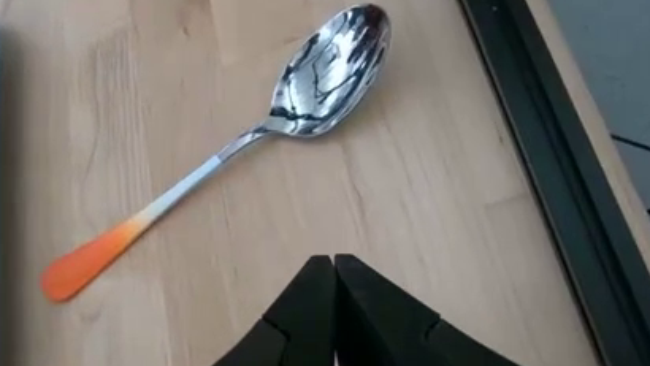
<question>Looking at this photo, what's the depth of the spot at pixel (222, 119)?</question>
<answer>The camera sees the spot at pixel (222, 119) at a depth of 9 inches.</answer>
<question>At what distance from the camera does the spot at pixel (279, 278) appear?</question>
<answer>The distance between the lens and the spot at pixel (279, 278) is 8 inches.</answer>
<question>what is distance of the spot at pixel (416, 308) to the camera</question>
<answer>In camera coordinates, the spot at pixel (416, 308) has a depth of 3 inches.</answer>
<question>How far is the spot at pixel (84, 183) from me, looking through this camera?</question>
<answer>Relative to the camera, the spot at pixel (84, 183) sits at a depth of 10 inches.</answer>
